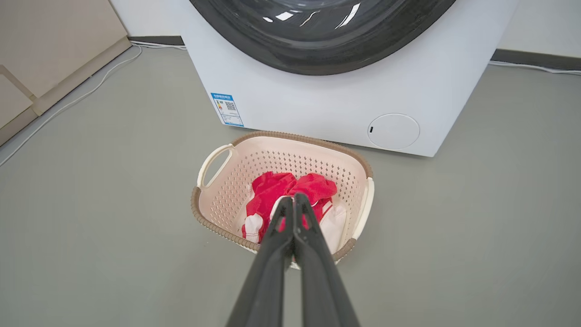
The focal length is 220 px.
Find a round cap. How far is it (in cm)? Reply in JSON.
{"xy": [393, 132], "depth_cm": 51.8}
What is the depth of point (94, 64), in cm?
113.1
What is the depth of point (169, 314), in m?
0.417
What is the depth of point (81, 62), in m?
1.066
